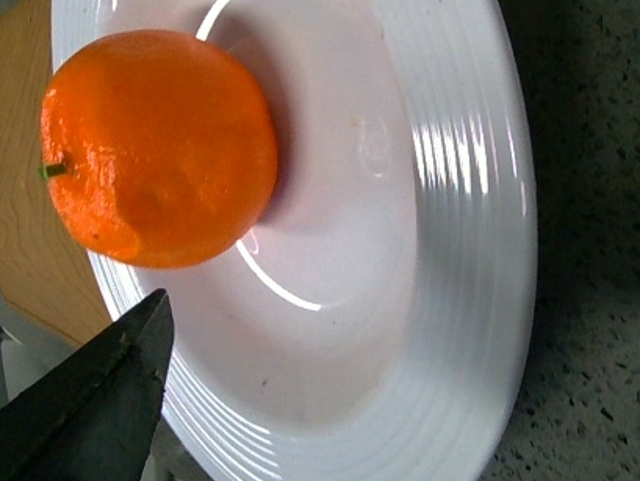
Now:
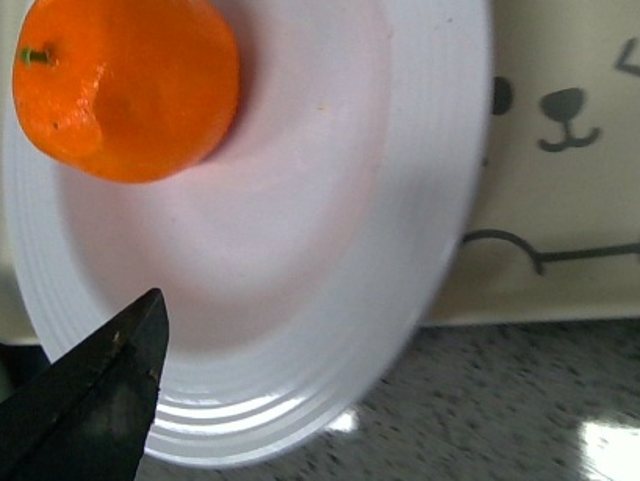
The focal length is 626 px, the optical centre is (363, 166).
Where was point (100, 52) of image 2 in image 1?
moved
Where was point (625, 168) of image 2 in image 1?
out of view
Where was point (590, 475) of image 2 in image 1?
out of view
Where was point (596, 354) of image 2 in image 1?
out of view
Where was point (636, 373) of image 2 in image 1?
out of view
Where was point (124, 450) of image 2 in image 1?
on the gripper
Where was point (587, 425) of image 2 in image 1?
out of view
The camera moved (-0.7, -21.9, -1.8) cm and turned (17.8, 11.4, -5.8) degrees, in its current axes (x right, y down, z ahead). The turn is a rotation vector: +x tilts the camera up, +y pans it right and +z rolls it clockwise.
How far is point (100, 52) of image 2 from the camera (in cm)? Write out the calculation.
In image 1: it moved, so can't triangulate
Estimated depth: about 17.6 cm
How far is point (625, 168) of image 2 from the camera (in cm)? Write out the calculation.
In image 1: out of view, so can't triangulate
Estimated depth: about 14.4 cm
